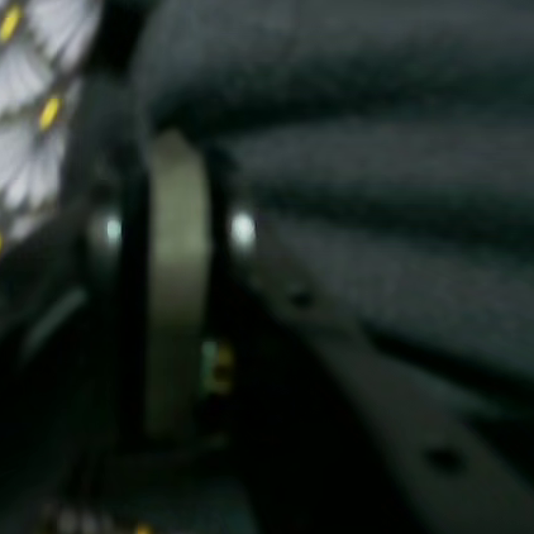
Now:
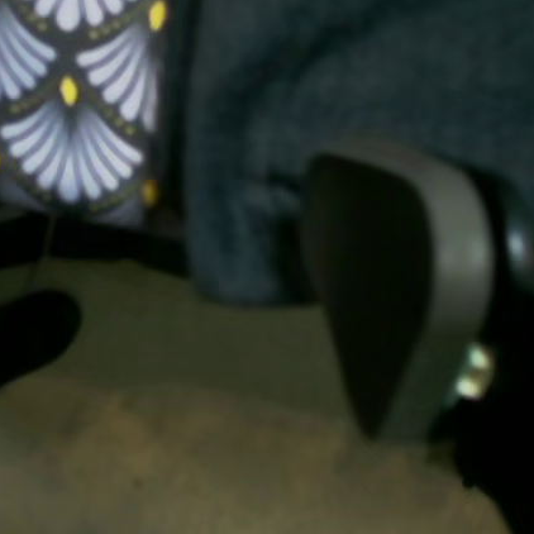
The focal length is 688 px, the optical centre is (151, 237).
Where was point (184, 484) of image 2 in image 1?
out of view
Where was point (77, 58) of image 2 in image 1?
out of view
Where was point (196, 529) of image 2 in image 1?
out of view
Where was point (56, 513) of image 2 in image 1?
out of view
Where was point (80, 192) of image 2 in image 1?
out of view
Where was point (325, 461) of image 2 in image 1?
out of view
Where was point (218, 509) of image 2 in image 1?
out of view
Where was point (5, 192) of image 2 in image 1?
out of view
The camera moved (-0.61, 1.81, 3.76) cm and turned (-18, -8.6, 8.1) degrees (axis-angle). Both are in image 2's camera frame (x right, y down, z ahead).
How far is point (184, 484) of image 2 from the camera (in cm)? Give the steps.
Same point in image 1: out of view, so can't triangulate
Estimated depth ≈ 109.5 cm
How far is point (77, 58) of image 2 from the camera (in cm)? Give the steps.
Same point in image 1: out of view, so can't triangulate
Estimated depth ≈ 15.2 cm
